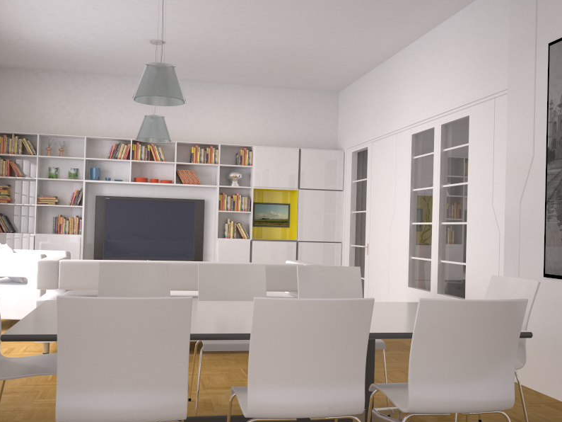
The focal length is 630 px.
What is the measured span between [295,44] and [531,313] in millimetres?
4491

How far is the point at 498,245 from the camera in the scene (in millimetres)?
5713

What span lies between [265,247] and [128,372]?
24.8 ft

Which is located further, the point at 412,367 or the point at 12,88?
the point at 12,88

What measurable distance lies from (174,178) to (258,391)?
7416mm

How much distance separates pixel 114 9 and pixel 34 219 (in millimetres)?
3952

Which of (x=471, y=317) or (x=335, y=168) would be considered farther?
(x=335, y=168)

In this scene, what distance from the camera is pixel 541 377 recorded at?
4.78m

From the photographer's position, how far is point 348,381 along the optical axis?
2.46m

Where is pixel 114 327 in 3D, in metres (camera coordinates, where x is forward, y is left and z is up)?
(2.21, 0.59, -0.41)

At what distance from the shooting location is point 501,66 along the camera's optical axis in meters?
5.78

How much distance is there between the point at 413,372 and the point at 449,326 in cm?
24

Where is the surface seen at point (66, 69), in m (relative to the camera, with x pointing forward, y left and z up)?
(9.40, 3.24, 2.14)

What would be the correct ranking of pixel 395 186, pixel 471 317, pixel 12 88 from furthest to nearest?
1. pixel 12 88
2. pixel 395 186
3. pixel 471 317

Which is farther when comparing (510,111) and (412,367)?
(510,111)

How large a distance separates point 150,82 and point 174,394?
136 inches

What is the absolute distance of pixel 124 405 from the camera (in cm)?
225

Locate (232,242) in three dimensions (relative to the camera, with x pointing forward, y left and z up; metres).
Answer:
(9.70, 0.75, -0.49)

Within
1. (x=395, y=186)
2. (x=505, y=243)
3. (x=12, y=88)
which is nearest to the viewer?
(x=505, y=243)

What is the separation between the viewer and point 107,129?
31.8 feet

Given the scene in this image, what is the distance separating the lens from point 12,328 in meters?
2.66

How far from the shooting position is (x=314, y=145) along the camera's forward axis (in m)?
10.4

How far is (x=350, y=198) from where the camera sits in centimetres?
976
